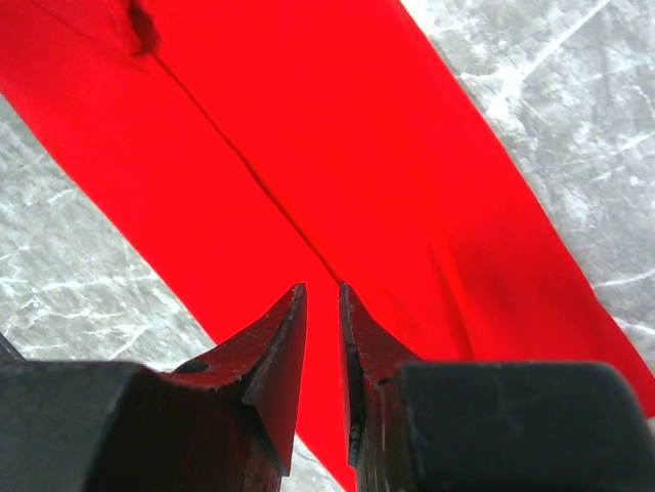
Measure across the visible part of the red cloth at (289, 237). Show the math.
Actual span ≈ 22.9 cm
Edges: (194, 314), (466, 97)
Span in pixels = √((466 - 194)² + (314 - 97)²) = 348 px
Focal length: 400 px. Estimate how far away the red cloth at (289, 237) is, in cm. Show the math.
Depth = focal length · actual span / span in pixels = 400 · 22.9 / 348 = 26.3 cm
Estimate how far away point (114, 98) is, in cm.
24.8
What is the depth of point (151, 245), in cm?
27.6
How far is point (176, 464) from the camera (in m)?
0.041
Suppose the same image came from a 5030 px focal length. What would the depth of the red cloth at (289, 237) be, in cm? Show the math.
Depth = focal length · actual span / span in pixels = 5030 · 22.9 / 348 = 331.0 cm
